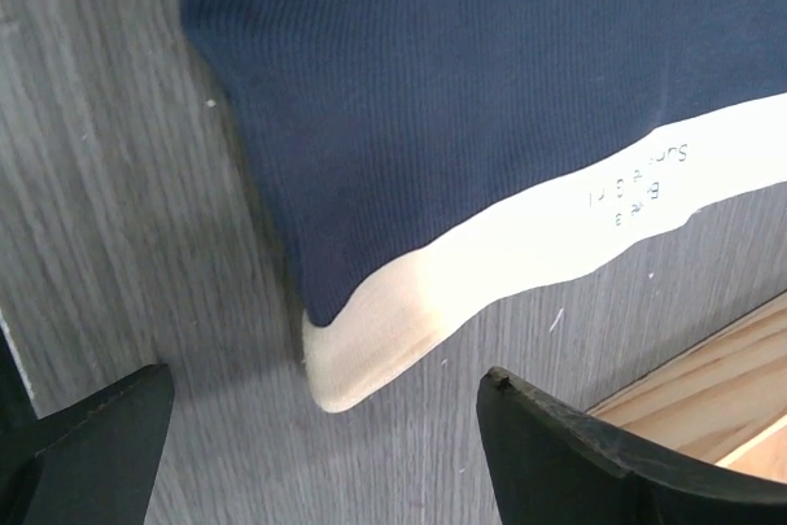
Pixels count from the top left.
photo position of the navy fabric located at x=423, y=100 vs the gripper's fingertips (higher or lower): Higher
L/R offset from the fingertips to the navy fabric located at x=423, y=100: Right 1.1 in
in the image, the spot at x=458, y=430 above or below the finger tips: Below
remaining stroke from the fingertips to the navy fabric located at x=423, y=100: 2.2 in
